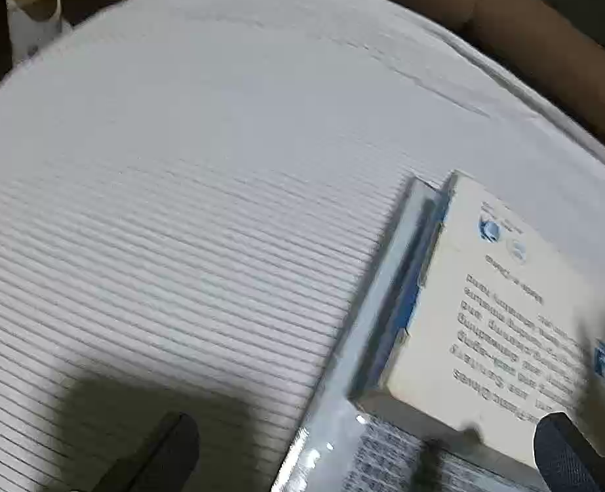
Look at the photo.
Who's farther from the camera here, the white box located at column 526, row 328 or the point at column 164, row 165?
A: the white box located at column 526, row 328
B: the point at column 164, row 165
B
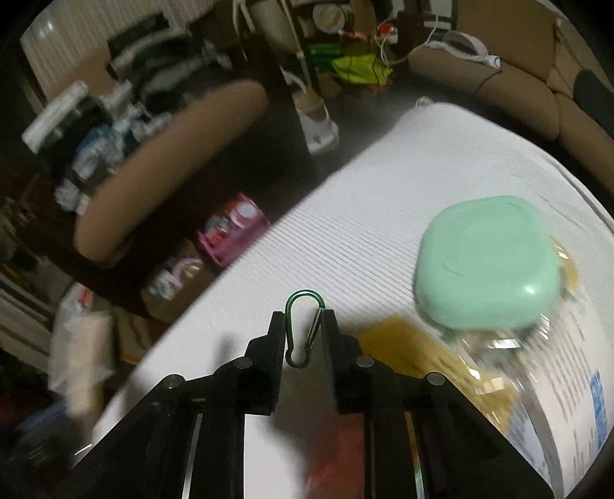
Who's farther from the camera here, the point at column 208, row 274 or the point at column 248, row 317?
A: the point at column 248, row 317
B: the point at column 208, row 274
B
